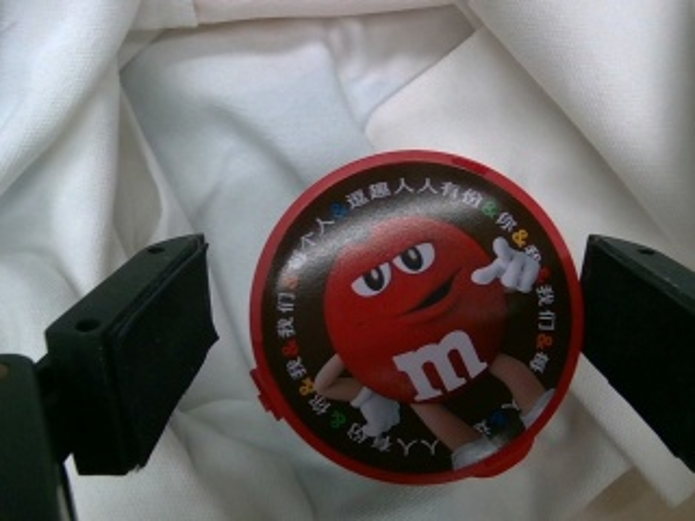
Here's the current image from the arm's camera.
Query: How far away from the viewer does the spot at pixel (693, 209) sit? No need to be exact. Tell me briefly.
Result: The spot at pixel (693, 209) lies at roughly 0.13 meters from the camera.
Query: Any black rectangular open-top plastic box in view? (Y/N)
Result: N
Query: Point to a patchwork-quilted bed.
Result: There isn't a patchwork-quilted bed in this view.
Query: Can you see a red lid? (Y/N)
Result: Y
